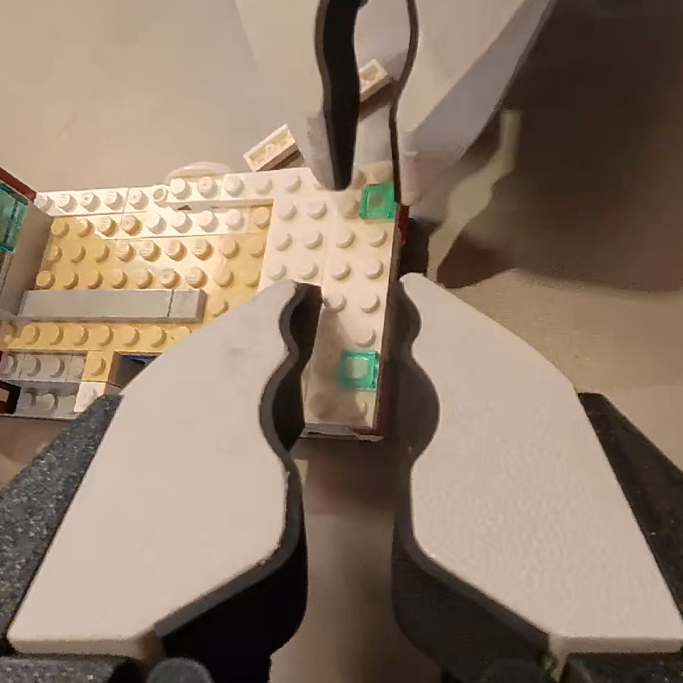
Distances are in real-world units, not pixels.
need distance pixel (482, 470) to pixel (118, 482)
Just about 4.6cm.
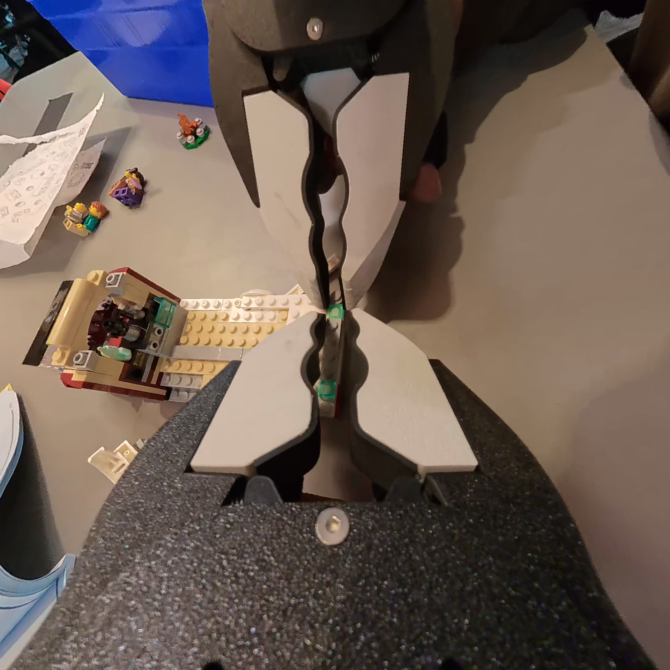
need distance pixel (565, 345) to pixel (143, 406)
Just about 24.9cm.
